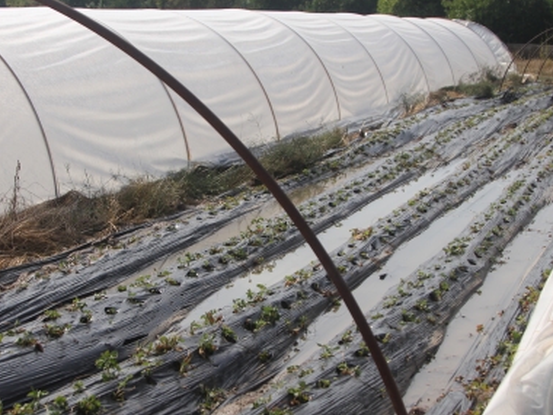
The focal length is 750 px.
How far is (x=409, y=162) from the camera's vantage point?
38.1 ft

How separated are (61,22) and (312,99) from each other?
197 inches

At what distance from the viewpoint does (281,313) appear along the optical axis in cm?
576

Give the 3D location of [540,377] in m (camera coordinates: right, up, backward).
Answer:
(1.33, -0.86, -3.85)

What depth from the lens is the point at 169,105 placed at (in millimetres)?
9858

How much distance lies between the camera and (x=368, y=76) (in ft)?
51.6

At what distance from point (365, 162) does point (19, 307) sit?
7.02 m

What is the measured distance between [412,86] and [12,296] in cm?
1314

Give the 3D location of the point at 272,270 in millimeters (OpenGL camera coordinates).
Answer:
(-35, -581, -7031)

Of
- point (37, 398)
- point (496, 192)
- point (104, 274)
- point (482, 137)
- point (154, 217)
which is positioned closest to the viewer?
point (37, 398)

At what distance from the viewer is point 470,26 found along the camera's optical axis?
24471 mm

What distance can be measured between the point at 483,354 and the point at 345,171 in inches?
239

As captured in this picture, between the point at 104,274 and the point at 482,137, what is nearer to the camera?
the point at 104,274

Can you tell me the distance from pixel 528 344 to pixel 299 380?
140 centimetres

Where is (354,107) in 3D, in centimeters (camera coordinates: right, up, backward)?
(150, 194, -1459)

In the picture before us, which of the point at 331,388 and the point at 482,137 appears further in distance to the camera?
the point at 482,137

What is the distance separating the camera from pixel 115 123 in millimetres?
9024

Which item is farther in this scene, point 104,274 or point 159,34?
point 159,34

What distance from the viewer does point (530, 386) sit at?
3816 millimetres

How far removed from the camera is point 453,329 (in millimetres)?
5859

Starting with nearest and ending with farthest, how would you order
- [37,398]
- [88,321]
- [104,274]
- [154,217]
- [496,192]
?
[37,398]
[88,321]
[104,274]
[154,217]
[496,192]

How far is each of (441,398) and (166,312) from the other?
2204 mm

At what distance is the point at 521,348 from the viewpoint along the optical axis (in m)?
4.73
